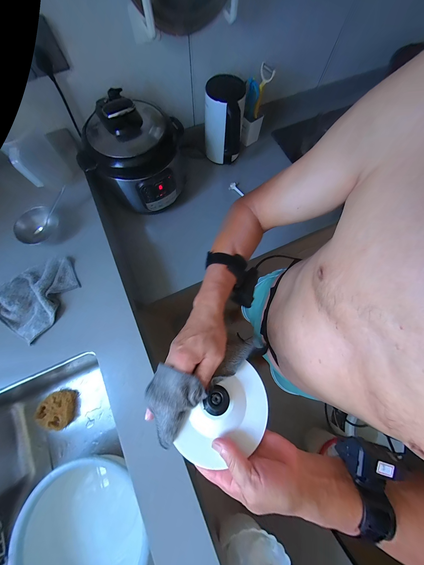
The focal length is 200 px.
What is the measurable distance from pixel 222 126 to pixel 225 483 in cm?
94.8

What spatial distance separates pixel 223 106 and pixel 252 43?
1.037 feet

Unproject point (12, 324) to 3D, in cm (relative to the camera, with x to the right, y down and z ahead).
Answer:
(-48.1, 10.1, 47.7)

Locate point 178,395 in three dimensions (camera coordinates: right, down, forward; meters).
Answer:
(-0.045, 0.149, 0.259)

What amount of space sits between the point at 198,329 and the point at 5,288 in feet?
1.689

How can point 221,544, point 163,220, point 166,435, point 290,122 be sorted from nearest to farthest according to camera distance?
point 166,435, point 221,544, point 163,220, point 290,122

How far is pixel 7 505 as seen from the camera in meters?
0.508

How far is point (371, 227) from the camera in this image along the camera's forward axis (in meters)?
0.190

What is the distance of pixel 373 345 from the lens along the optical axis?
0.202 metres

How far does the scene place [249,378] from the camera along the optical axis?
0.302 m

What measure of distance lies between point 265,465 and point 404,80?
40.8 cm

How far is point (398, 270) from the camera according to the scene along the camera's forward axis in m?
0.169

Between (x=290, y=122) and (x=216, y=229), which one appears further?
(x=290, y=122)

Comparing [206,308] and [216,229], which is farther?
[216,229]

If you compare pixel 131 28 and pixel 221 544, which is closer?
pixel 221 544

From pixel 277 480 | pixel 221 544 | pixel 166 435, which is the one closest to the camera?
pixel 277 480

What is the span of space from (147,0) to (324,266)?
2.405ft

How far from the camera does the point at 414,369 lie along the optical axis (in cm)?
17.2

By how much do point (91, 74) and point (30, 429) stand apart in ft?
3.634

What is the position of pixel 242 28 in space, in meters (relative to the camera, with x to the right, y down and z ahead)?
(0.096, -0.792, 0.617)

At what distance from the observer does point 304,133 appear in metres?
0.835

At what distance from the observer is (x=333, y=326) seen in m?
0.253

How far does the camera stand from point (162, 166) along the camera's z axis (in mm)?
695
